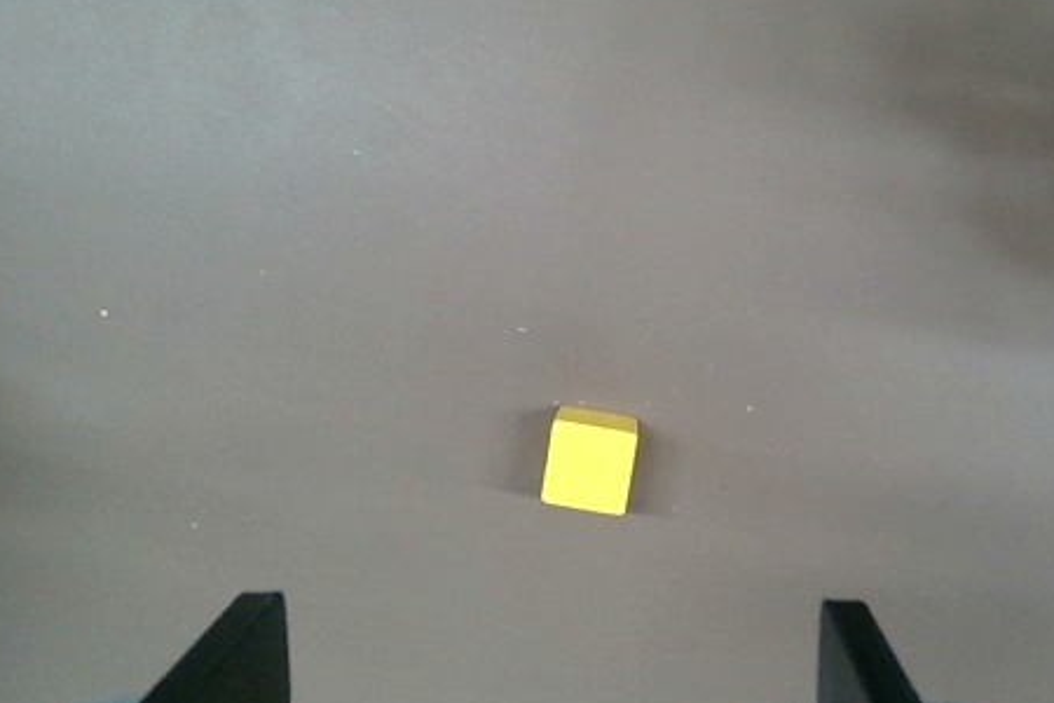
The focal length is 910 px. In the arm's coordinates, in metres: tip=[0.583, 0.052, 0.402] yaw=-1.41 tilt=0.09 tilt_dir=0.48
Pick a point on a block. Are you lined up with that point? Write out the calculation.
Block: pixel (593, 446)
Going straight down, the gripper lands at: (616, 366)
Offset right in the image ≈ -0.012 m
Offset up in the image ≈ -0.042 m
Image right, in the arm's axes = (cos(yaw), sin(yaw)) = (cos(-1.41), sin(-1.41)) = (0.160, -0.987)
Image up, in the arm's axes = (-sin(yaw), cos(yaw)) = (0.987, 0.160)
Move = offset right × image right + offset up × image up = -0.012 × (0.160, -0.987) + (-0.042) × (0.987, 0.160) = (-0.043, 0.005) m
Goal = tip + move = (0.583, 0.052) + (-0.043, 0.005) = (0.540, 0.057) m
Distance to move = √((-0.043)² + 0.005²) = 0.043 m
Lined up (within 0.02 m)? 0.043 ≥ 0.02, so no
